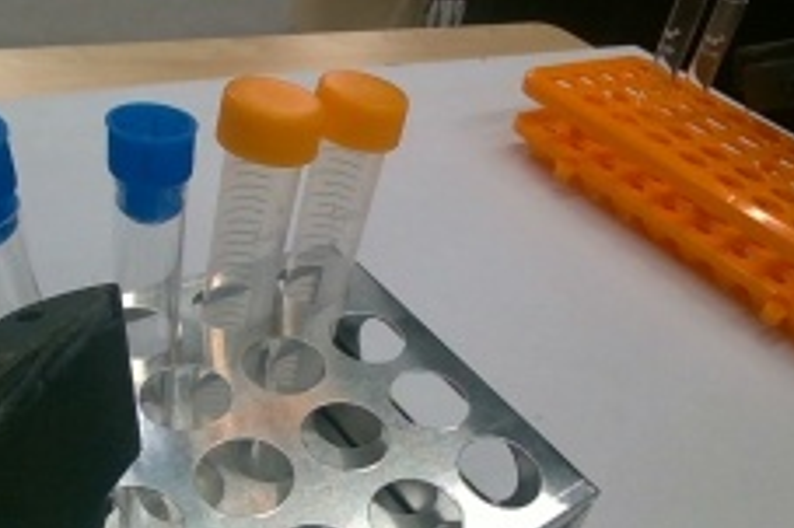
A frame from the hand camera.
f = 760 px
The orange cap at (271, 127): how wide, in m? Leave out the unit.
0.019
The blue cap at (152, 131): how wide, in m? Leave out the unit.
0.014
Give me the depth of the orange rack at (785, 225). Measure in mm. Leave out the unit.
353
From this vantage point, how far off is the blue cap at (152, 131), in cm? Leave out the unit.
14.0
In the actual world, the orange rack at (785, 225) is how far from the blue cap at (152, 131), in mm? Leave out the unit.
305
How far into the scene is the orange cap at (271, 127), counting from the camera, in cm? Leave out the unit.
14.8
